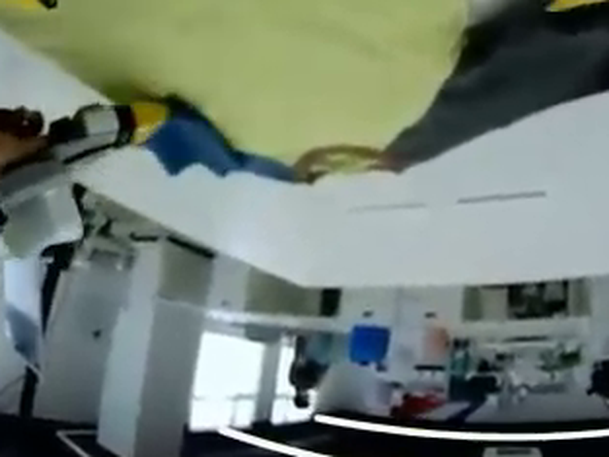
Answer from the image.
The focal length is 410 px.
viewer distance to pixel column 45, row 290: 79 centimetres
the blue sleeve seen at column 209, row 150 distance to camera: 47 centimetres
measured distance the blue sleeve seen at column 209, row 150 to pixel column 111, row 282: 432 centimetres
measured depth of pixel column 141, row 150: 51 centimetres
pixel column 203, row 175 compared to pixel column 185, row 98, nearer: pixel column 185, row 98
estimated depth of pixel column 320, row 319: 274 centimetres
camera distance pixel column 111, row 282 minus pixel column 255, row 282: 98 centimetres
